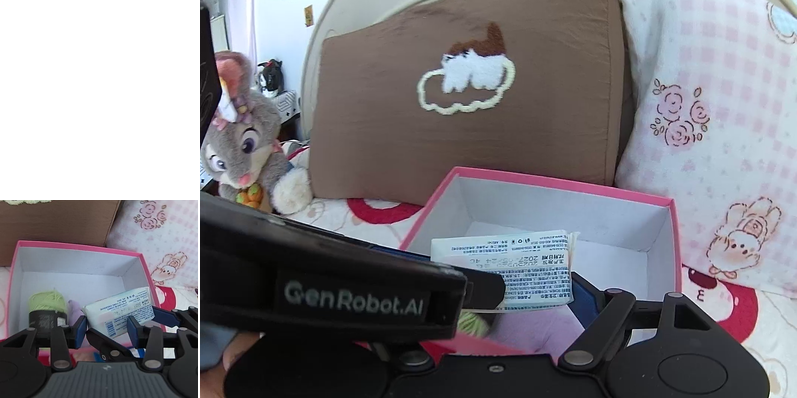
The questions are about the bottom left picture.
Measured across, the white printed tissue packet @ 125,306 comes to 4.2 cm.
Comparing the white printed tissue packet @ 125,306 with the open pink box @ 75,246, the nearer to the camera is the white printed tissue packet.
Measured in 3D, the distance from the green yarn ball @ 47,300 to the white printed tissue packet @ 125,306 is 16.4 cm.
